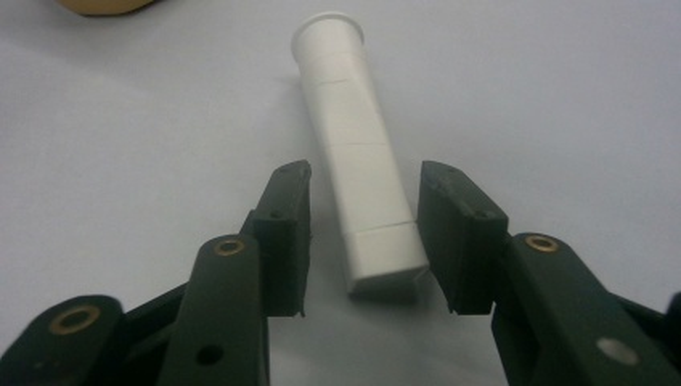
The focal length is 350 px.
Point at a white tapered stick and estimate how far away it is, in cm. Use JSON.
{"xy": [358, 151], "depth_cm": 9.8}
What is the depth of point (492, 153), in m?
0.12
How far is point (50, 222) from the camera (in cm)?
10.5
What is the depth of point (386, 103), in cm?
13.4
